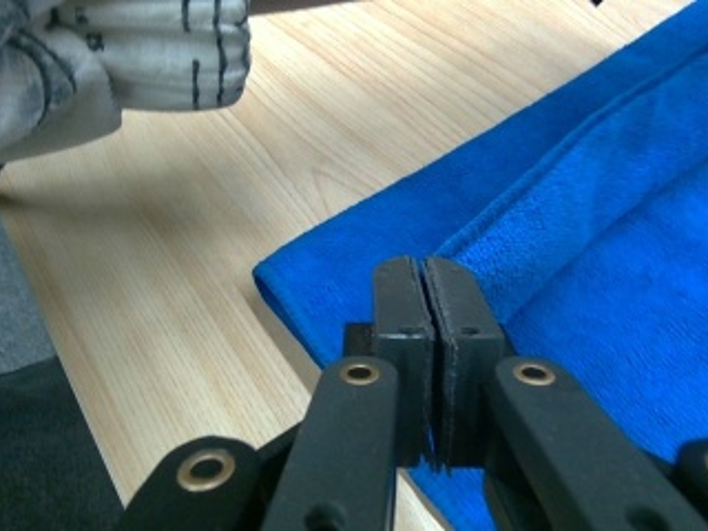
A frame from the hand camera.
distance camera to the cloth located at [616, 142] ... 7.6 in
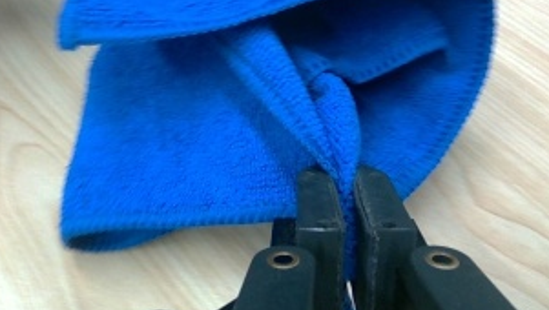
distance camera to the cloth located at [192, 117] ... 4.9 in
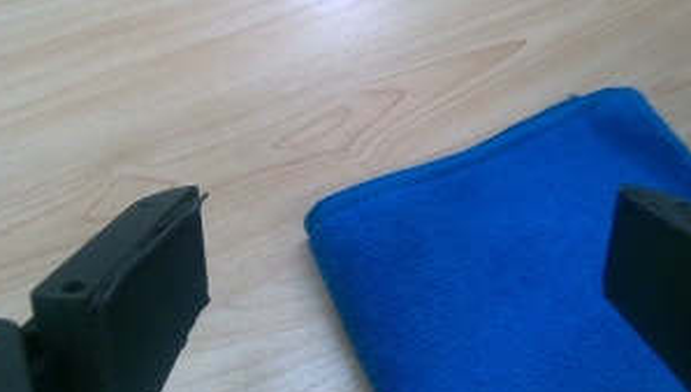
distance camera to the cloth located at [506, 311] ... 6.1 in
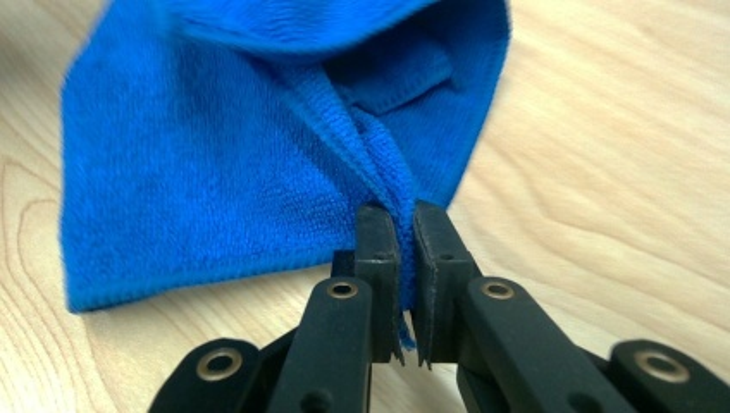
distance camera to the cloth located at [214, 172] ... 4.7 in
